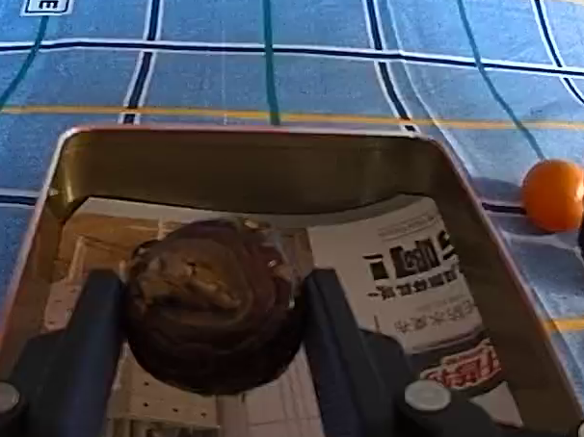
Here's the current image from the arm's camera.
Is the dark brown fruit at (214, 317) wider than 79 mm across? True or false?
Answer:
false
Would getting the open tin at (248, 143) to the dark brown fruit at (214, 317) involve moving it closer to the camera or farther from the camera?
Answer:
closer
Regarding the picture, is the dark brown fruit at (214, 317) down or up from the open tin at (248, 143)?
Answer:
down
